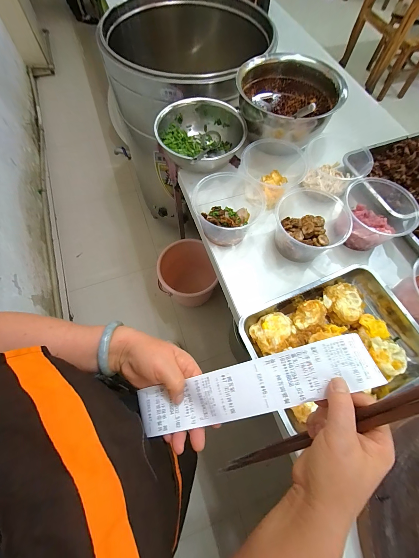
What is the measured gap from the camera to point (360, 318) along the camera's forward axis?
53.5 cm

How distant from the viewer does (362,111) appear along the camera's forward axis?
2.651 ft

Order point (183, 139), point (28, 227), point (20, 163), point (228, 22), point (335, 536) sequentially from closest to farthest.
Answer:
point (335, 536)
point (183, 139)
point (228, 22)
point (28, 227)
point (20, 163)

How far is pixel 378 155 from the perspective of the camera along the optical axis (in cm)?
79.1

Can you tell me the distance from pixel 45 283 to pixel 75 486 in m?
1.304

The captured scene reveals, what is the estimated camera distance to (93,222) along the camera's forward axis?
173.4 centimetres

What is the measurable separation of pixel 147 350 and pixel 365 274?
1.774ft

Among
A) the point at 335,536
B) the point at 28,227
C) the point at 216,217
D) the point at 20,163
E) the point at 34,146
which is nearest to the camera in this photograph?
the point at 335,536

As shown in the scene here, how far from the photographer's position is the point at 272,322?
21.56 inches

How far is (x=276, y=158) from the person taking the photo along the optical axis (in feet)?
2.626

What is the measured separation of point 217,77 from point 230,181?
0.354 meters

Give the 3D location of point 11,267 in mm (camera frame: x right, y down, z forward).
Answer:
(-807, -46, 1017)

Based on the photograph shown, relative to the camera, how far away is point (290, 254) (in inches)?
24.21

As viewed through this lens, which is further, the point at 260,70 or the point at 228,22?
the point at 228,22

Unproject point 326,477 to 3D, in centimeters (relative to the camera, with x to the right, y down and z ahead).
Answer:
(9.9, 16.9, 21.2)

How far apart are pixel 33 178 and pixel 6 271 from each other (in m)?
0.872

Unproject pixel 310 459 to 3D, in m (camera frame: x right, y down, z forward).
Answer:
(0.093, 0.166, 0.230)

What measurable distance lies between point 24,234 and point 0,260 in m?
0.316

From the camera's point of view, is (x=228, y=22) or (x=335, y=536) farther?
(x=228, y=22)

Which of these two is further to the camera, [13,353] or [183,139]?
[183,139]

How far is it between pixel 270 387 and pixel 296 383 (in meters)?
0.027

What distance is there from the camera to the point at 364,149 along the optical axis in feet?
2.480

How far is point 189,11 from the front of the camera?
1.107 metres
